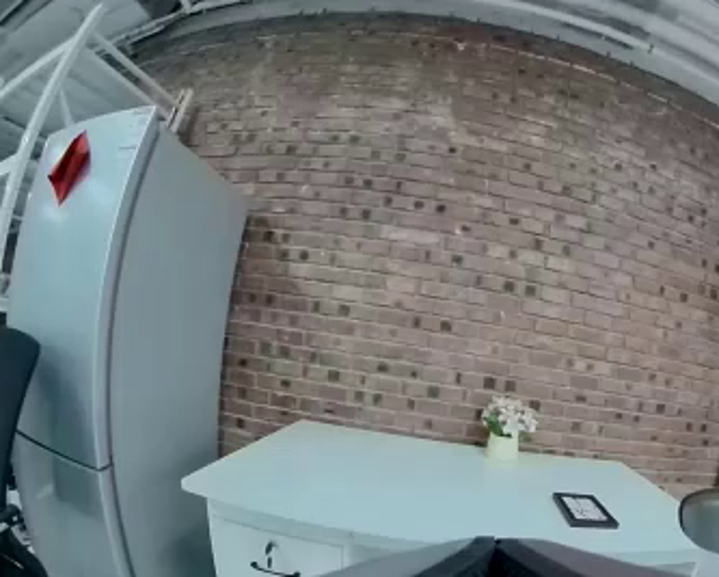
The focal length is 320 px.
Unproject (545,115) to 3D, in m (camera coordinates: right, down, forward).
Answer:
(0.652, -0.725, 1.131)

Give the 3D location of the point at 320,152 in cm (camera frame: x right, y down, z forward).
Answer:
(-16.4, -51.9, 133.1)

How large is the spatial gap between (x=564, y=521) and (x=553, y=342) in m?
0.666

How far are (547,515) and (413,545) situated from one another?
30.6 cm

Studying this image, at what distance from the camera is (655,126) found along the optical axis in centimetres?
100.6

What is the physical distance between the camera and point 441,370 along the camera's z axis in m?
1.065

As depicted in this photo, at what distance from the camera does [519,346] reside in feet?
3.296

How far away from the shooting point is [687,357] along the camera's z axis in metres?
0.807

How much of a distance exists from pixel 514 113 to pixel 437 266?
693mm

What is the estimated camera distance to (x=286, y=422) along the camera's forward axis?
119.1cm

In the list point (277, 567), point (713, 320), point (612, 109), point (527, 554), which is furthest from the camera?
point (612, 109)

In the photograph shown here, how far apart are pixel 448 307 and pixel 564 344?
17.17 inches

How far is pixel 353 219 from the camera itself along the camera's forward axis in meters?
1.244

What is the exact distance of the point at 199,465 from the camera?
3.507ft

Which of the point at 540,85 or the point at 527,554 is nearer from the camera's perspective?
the point at 527,554

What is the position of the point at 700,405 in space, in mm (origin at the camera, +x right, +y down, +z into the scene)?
(1309, 390, 748)

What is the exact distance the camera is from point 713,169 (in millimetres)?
899

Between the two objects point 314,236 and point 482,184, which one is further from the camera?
point 314,236

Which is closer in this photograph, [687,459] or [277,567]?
[277,567]

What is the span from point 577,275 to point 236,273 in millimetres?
1267

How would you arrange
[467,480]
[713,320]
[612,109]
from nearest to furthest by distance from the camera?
[467,480]
[713,320]
[612,109]

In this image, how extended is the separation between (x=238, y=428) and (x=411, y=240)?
0.957 metres

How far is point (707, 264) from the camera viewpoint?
0.845 metres
